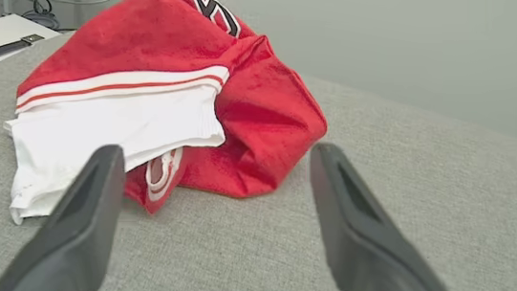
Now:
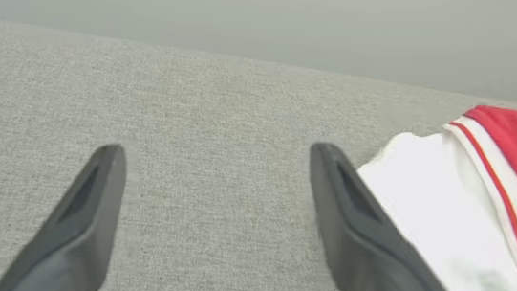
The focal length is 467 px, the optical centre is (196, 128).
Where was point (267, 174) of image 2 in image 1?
[485, 214]
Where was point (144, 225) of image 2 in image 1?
hidden
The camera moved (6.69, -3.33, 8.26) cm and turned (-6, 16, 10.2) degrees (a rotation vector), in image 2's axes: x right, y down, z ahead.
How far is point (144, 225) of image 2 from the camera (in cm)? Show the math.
In image 1: hidden, so can't triangulate
Depth ≈ 24.5 cm
